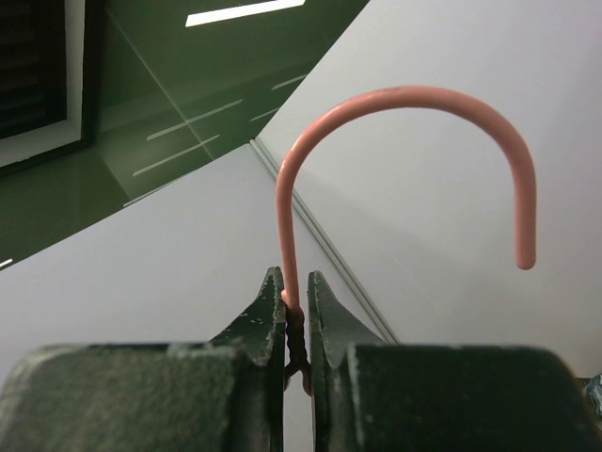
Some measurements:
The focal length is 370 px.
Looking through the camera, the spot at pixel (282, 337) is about 9.0 cm away.
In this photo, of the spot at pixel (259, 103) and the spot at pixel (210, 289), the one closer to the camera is the spot at pixel (210, 289).
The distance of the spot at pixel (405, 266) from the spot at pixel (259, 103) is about 186.9 cm.
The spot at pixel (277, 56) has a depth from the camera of 263.6 cm.
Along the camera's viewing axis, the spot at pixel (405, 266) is 101.1 cm out.
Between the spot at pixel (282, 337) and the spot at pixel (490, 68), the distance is 71.0 cm.
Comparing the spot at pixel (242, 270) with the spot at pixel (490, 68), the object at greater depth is the spot at pixel (242, 270).
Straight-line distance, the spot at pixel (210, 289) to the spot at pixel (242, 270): 10.4 cm.
